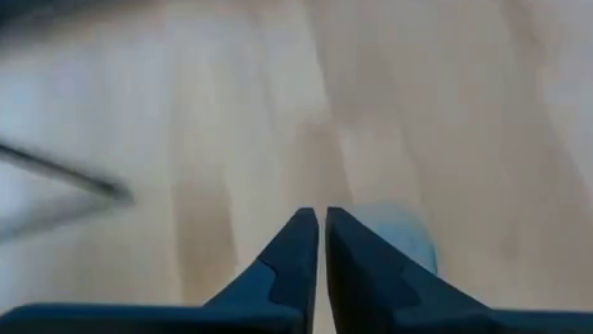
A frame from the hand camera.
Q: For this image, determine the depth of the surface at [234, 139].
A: Approximately 31.7 centimeters.
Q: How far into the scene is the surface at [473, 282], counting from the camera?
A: Approximately 25.4 centimeters.
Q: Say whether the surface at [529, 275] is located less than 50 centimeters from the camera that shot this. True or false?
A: True.
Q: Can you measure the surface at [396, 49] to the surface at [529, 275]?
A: Approximately 17.0 centimeters.
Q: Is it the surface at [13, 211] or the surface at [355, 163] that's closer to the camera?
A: The surface at [355, 163].
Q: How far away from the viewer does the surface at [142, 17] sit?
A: Approximately 36.8 centimeters.
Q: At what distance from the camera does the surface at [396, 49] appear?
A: Approximately 29.9 centimeters.
